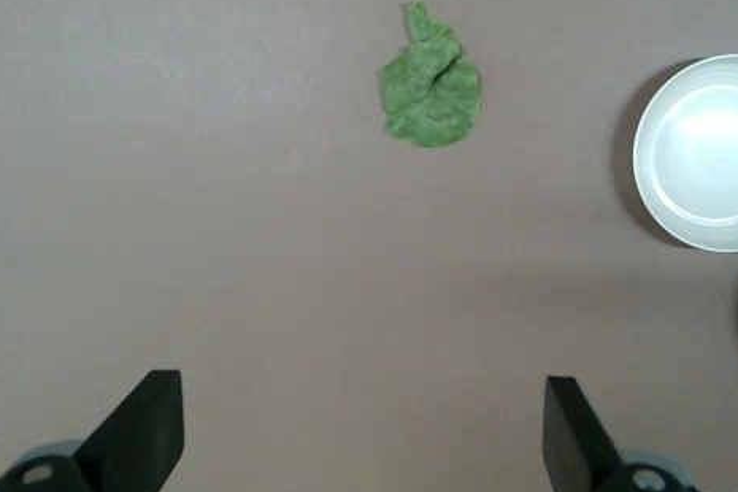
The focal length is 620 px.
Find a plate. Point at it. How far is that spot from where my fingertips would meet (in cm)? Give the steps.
Where the fingertips would meet: pixel (364, 406), depth ~ 16.4 cm
Plate: pixel (732, 135), depth ~ 62.6 cm
Forward = object depth - fingertip depth = 62.6 - 16.4 = 46.2 cm
Right of the fingertips ~ 34.7 cm
Down from the fingertips ~ -10.1 cm
Distance = sqrt(forward**2 + right**2 + down**2) = sqrt(46.2**2 + 34.7**2 + (-10.1)**2) = 58.7 cm
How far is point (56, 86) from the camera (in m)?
0.63
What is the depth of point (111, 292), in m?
0.65
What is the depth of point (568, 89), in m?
0.63
